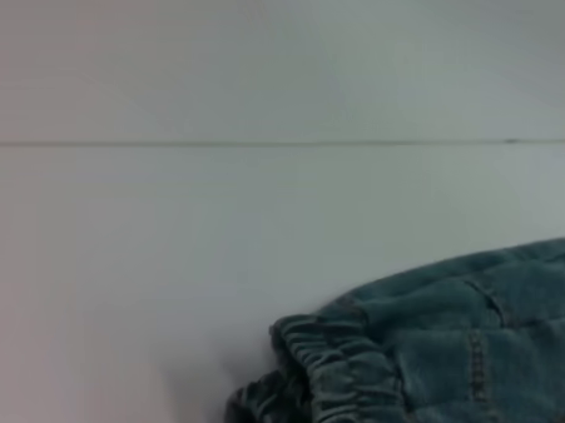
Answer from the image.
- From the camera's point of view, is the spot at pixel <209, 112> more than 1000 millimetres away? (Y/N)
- N
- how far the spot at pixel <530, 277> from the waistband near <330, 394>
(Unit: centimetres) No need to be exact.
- 18 centimetres
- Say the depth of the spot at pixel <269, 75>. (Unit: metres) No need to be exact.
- 0.59 metres
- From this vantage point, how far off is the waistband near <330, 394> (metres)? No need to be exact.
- 0.30 metres
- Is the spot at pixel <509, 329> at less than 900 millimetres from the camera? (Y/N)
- Y
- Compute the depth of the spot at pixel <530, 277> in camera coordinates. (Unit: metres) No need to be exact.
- 0.43 metres
